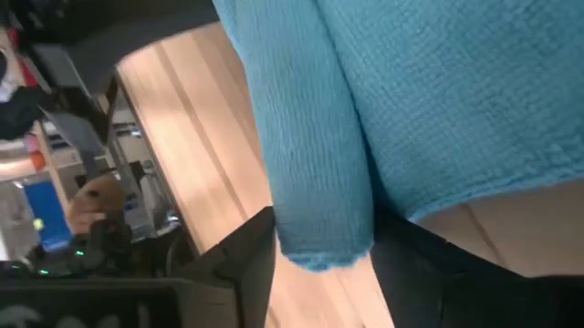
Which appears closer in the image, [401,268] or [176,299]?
[176,299]

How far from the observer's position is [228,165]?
18.9cm

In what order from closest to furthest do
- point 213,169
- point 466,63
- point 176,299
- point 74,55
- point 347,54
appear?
point 176,299
point 466,63
point 347,54
point 74,55
point 213,169

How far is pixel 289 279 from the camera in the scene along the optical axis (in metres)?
0.17

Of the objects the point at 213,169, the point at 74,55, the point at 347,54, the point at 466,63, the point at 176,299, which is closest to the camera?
the point at 176,299

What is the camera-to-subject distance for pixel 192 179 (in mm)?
249

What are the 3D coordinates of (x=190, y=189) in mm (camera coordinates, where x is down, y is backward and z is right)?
(21, -264, -91)

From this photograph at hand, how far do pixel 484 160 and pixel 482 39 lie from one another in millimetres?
28

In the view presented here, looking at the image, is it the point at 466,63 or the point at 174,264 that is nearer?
the point at 466,63

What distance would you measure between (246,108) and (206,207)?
0.12 meters

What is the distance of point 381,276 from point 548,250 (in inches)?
1.68

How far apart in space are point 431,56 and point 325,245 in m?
0.06

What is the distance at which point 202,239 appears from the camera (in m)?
0.28

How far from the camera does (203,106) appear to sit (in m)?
0.19

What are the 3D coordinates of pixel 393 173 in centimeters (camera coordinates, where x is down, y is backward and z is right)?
(0.2, -9.1, 3.1)

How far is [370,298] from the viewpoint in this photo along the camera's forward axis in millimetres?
123

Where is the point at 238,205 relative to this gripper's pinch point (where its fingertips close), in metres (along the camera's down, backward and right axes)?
(0.008, -0.086, -0.046)

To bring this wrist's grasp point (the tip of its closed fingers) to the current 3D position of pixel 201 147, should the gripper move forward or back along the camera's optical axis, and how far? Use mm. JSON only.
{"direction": "forward", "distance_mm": 106}

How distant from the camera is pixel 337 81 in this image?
90mm

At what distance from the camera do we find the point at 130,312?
0.119 ft

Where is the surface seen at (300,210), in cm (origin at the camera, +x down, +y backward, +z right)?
(1.4, -9.3, 0.3)

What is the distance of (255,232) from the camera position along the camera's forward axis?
0.08m

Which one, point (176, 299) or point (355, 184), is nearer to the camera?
point (176, 299)

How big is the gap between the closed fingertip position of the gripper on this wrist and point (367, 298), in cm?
4.6

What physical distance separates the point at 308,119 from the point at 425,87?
0.03m

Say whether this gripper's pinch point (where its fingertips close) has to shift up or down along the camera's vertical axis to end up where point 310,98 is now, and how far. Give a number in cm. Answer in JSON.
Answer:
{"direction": "up", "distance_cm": 3.9}
